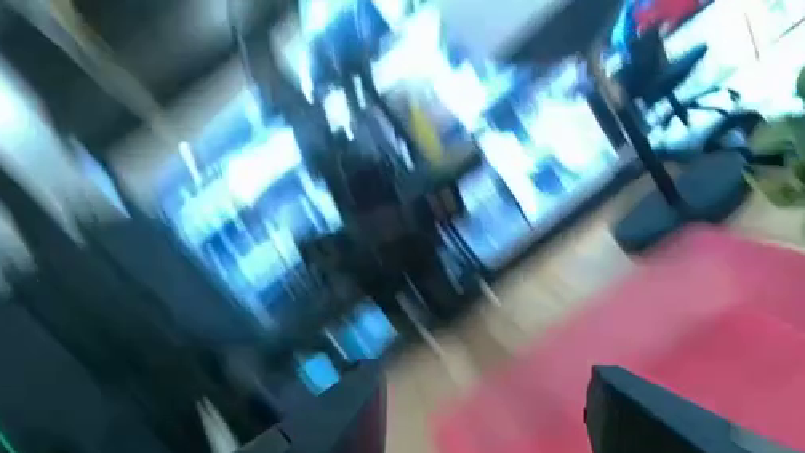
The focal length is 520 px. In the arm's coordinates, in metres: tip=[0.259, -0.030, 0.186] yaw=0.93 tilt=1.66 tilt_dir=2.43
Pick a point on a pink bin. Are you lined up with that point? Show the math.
Pink bin: pixel (776, 330)
Where the gripper would land if lowered straight down: below the picture
Offset right in the picture ≈ 0.127 m
Offset up in the picture ≈ 0.228 m
Picture right, in the arm's axes = (cos(yaw), sin(yaw)) = (cos(0.93), sin(0.93)) = (0.598, 0.802)
Picture up, in the arm's axes = (-sin(yaw), cos(yaw)) = (-0.802, 0.598)
Move = offset right * picture right + offset up * picture up = 0.127 * (0.598, 0.802) + 0.228 * (-0.802, 0.598) = (-0.107, 0.238) m
Goal = tip + move = (0.259, -0.030) + (-0.107, 0.238) = (0.152, 0.208) m
Length of the move = sqrt((-0.107)^2 + 0.238^2) = 0.261 m
Lined up (within 0.02 m)? 0.261 >= 0.02, so no
